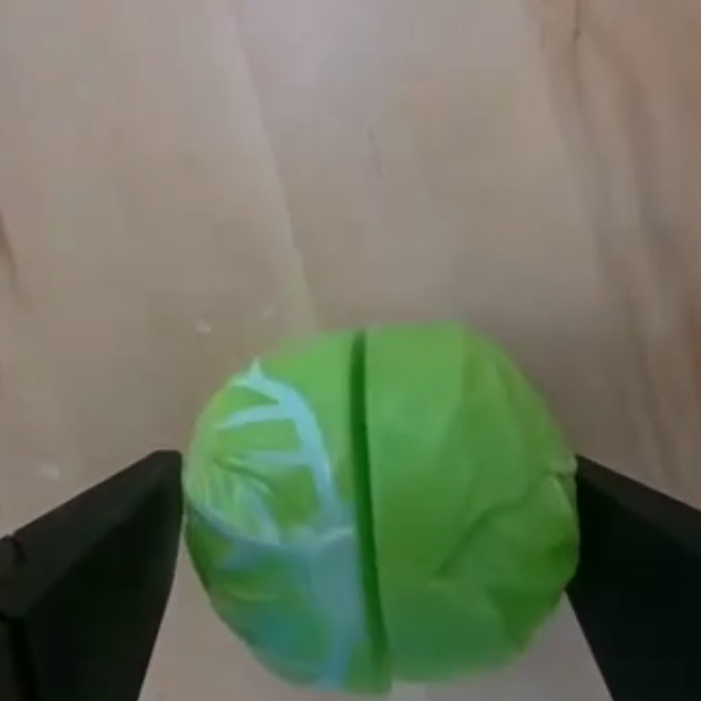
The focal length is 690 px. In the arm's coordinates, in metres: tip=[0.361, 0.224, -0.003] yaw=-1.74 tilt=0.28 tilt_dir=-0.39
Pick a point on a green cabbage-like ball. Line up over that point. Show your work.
Green cabbage-like ball: at (376, 512)
Where the gripper would land: (381, 489)
Error right in the picture ≈ -0.005 m
Error up in the picture ≈ 0.005 m (measured parallel to the ground, though from here the point appears below the landing spot)
Picture right, in the arm's axes = (cos(yaw), sin(yaw)) = (cos(-1.74), sin(-1.74)) = (-0.168, -0.986)
Picture up, in the arm's axes = (-sin(yaw), cos(yaw)) = (0.986, -0.168)
Move = error right × picture right + error up × picture up = -0.005 × (-0.168, -0.986) + 0.005 × (0.986, -0.168) = (0.006, 0.004) m
Goal = tip + move = (0.361, 0.224) + (0.006, 0.004) = (0.367, 0.228) m
Distance to move = √(0.006² + 0.004²) = 0.007 m
Lined up before moving (within 0.02 m)? 0.007 < 0.02, so yes
